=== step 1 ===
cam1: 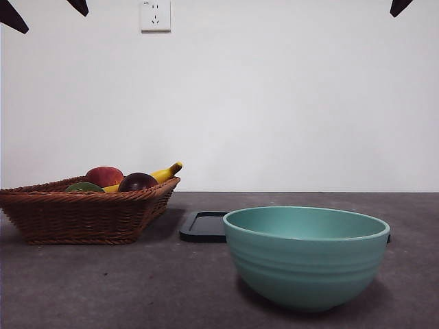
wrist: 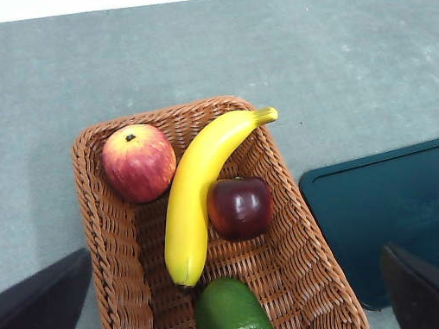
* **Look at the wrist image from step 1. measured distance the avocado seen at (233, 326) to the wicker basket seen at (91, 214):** 16 cm.
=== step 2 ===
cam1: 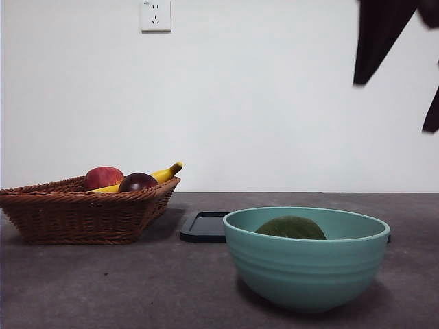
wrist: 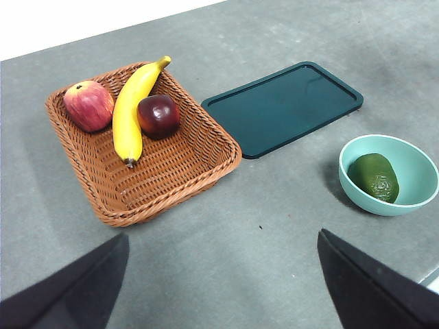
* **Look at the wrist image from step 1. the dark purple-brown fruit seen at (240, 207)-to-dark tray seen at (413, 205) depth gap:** 8 cm.
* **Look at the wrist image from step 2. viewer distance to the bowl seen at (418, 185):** 42 cm.
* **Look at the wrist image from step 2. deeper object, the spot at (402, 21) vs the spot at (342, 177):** The spot at (402, 21).
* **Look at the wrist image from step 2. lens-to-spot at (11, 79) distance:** 64 cm.
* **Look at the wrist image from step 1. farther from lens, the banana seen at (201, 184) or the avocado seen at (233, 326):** The banana.
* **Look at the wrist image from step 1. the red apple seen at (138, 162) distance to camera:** 37 cm.
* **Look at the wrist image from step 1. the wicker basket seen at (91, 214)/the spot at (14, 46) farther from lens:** The spot at (14, 46).
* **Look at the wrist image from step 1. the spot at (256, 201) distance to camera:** 36 cm.
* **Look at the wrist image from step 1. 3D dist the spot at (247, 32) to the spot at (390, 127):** 26 cm.
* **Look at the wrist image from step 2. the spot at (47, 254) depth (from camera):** 39 cm.
